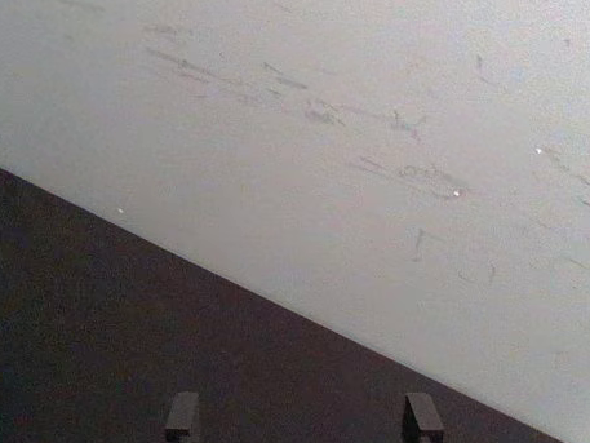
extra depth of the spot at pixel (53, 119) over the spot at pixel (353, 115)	0.07 metres
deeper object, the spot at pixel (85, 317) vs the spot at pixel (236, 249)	the spot at pixel (236, 249)
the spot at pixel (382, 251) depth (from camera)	0.42 metres
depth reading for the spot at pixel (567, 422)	0.42 metres
